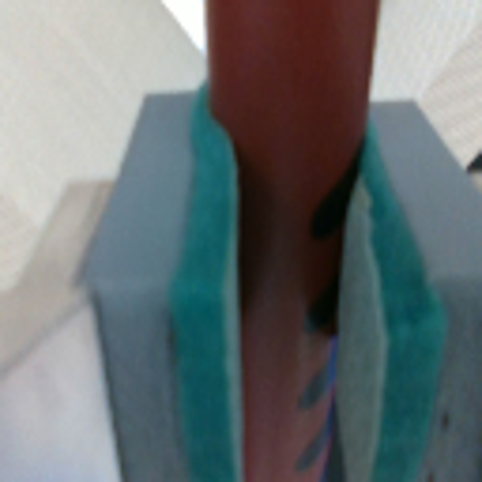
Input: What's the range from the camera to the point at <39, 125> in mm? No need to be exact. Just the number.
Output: 235
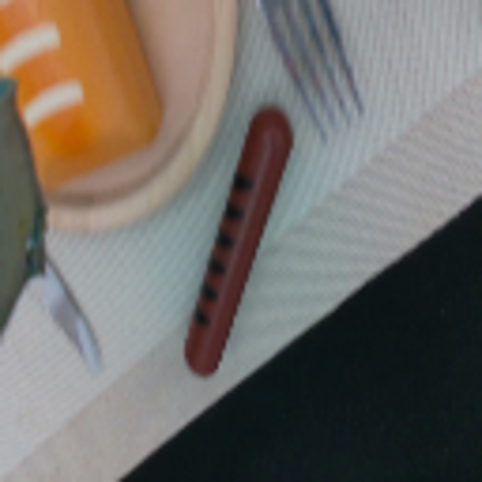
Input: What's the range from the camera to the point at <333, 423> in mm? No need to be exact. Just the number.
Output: 252
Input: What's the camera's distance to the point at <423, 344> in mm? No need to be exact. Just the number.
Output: 236
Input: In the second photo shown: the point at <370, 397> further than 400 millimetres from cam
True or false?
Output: false
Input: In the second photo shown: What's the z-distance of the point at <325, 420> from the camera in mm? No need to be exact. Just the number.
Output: 252
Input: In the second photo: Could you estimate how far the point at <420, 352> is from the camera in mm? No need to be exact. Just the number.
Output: 237
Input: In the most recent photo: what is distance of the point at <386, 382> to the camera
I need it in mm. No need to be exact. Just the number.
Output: 243
